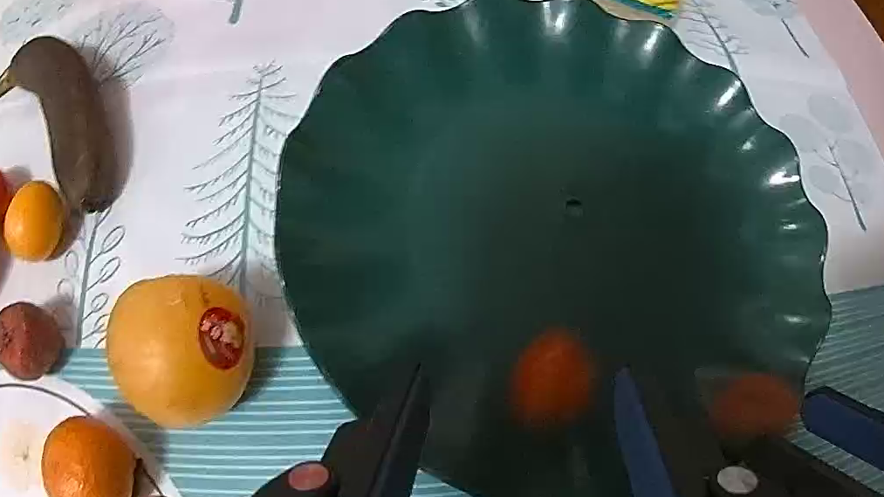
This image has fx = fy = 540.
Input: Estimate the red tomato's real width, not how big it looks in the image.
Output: 3.3 cm
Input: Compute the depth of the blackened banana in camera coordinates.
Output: 17.8 cm
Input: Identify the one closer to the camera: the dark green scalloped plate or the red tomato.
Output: the red tomato
